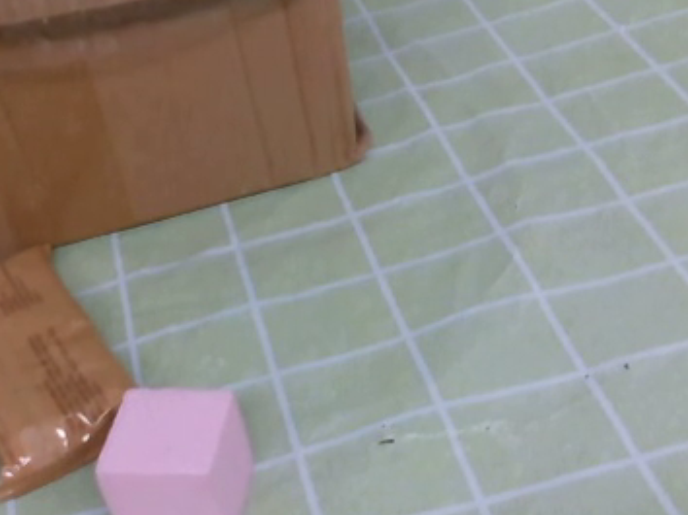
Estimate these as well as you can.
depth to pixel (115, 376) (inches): 16.3
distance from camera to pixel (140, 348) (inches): 17.6
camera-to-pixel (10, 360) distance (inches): 16.8
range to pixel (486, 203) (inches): 19.0
